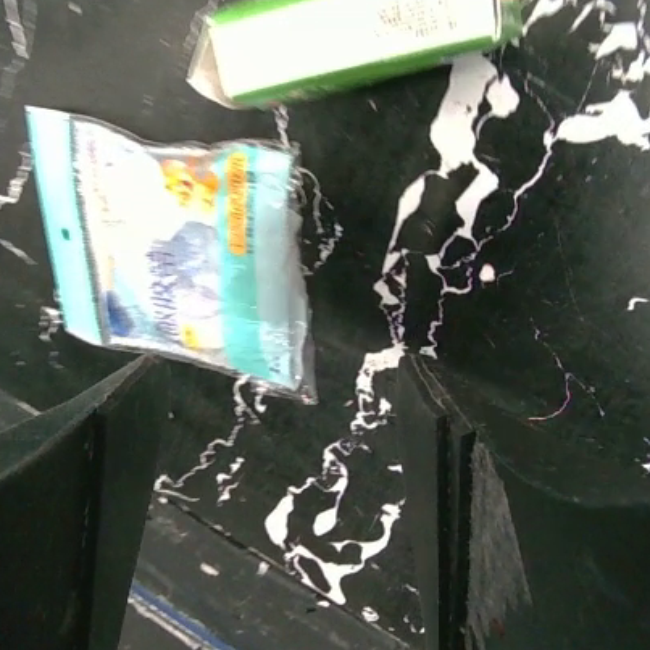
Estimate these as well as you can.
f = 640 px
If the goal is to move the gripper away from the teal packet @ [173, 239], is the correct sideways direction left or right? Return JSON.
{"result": "right"}
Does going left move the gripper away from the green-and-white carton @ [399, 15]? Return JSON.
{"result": true}
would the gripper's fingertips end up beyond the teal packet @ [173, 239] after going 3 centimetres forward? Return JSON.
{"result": false}
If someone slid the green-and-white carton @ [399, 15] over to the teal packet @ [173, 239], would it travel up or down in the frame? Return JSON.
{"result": "down"}
